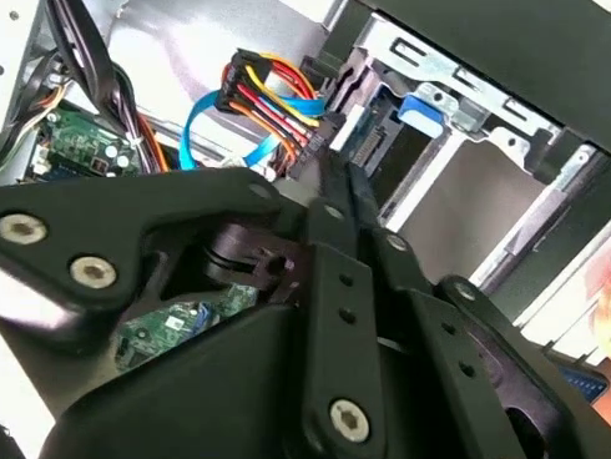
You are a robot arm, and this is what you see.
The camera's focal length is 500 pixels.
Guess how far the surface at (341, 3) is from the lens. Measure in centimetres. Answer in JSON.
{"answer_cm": 15.6}
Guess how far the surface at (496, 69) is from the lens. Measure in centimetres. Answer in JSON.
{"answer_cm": 16.3}
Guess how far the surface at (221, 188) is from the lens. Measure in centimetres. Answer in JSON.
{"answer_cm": 10.8}
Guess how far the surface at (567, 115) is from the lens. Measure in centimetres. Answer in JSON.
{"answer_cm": 17.2}
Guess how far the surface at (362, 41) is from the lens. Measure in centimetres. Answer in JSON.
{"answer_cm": 16.2}
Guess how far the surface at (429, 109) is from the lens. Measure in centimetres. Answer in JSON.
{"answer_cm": 18.4}
